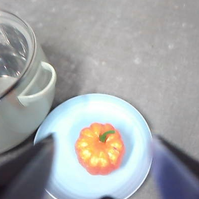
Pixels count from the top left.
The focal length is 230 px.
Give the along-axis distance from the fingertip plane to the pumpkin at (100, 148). 17.1cm
